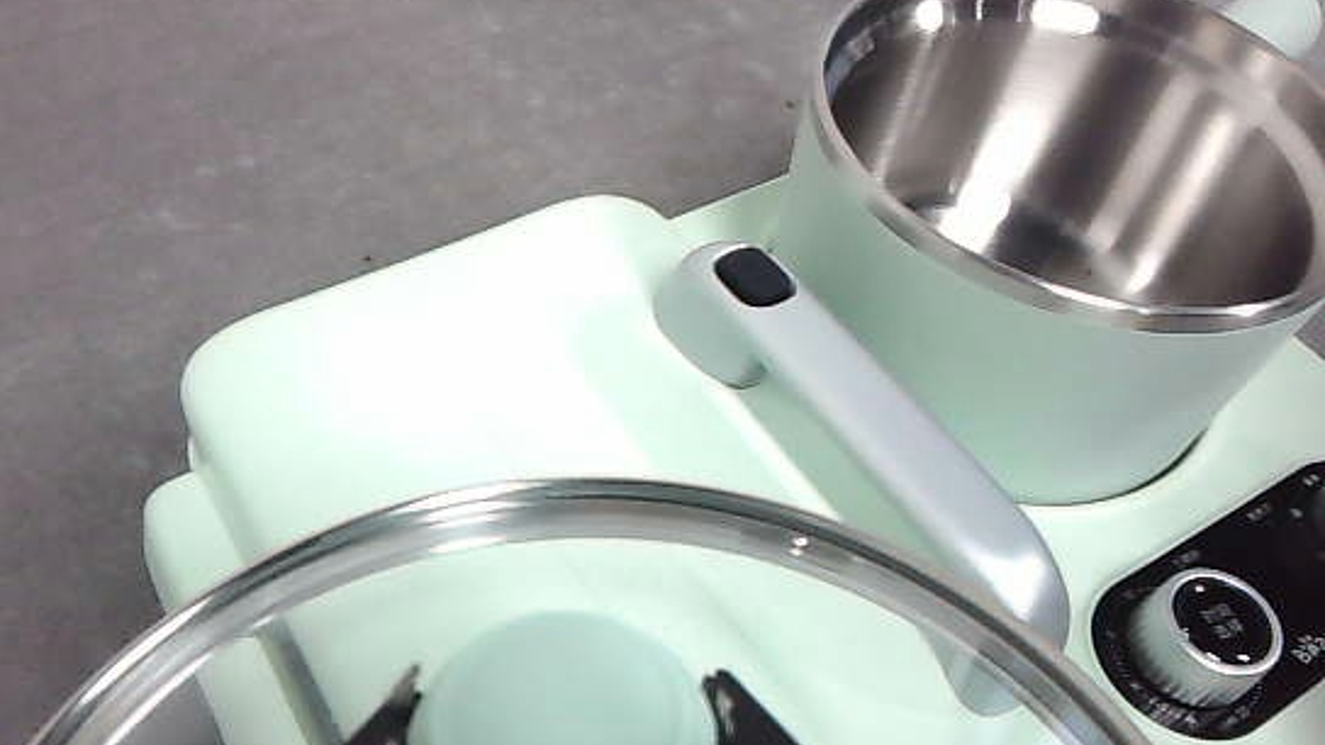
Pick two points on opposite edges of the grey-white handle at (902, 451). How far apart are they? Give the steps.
Real span ~ 12.9 cm
Endpoints: (680, 266), (1063, 585)
Span in the image = sqrt((1063 - 680)**2 + (585 - 266)**2) = 498 px
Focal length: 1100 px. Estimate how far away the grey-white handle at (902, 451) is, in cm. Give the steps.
Depth = focal length * real span / span in the image = 1100 * 12.9 / 498 = 28.5 cm
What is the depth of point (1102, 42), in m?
0.369
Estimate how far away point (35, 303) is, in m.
0.437
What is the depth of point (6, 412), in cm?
40.5
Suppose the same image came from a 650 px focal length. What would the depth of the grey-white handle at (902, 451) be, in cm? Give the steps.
Depth = focal length * real span / span in the image = 650 * 12.9 / 498 = 16.8 cm
